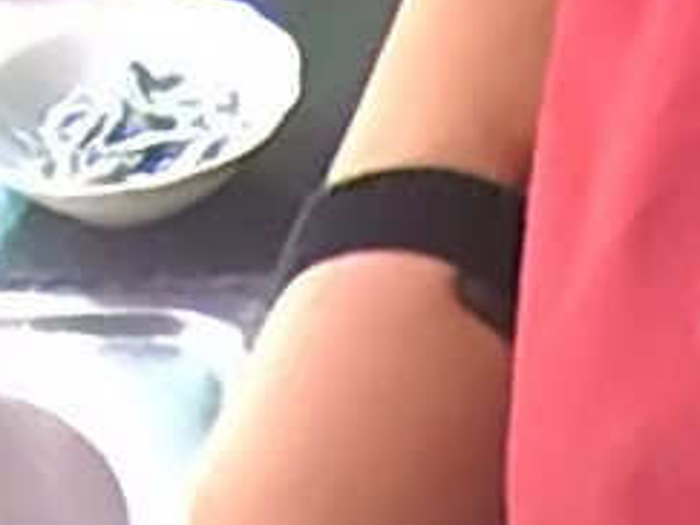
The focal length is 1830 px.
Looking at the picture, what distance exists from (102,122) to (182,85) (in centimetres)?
3.9

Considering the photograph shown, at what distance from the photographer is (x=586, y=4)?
0.286 meters

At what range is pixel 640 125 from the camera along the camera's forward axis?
0.847 ft

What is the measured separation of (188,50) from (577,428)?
1.709 feet

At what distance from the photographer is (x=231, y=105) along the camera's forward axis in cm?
73.1

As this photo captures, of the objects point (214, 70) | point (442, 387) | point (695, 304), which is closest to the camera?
point (695, 304)

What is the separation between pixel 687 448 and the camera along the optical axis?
23.5 centimetres

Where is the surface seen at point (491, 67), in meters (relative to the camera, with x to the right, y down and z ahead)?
(0.028, -0.039, 0.364)

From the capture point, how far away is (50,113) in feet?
2.432

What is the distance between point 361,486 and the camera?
33.2 centimetres

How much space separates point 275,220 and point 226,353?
0.069 m

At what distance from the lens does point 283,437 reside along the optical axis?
13.29 inches

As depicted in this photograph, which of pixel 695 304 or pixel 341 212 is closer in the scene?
pixel 695 304

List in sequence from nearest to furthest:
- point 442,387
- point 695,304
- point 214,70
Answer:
point 695,304
point 442,387
point 214,70

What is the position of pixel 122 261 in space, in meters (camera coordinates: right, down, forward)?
(-0.087, -0.001, 0.701)

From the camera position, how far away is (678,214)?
0.244m

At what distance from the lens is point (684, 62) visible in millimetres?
250

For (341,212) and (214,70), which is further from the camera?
(214,70)

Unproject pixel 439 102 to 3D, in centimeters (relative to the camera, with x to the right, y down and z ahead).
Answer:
(1.8, -3.2, 36.9)

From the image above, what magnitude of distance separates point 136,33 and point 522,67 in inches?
17.22

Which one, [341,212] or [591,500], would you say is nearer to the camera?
[591,500]

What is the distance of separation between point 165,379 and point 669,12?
16.58 inches

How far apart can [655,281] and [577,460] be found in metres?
0.030
